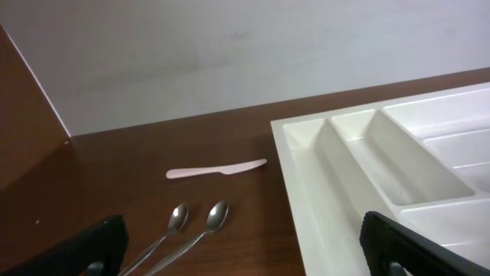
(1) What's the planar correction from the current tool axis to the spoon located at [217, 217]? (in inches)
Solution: Shift 1.4 in to the left and 6.1 in down.
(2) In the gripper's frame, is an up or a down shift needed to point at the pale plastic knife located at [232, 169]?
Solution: Go down.
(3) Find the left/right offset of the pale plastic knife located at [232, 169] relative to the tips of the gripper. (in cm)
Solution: Maybe 2.2 cm to the left.
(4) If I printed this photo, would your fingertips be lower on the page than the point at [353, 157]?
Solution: Yes.
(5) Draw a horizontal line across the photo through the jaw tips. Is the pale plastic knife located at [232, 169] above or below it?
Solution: The pale plastic knife located at [232, 169] appears above the jaw tips in the photo.
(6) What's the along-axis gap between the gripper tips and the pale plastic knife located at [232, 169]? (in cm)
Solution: 27.7 cm from the fingertips.
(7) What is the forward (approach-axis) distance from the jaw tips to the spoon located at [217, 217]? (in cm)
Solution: I'd say 16.7 cm.
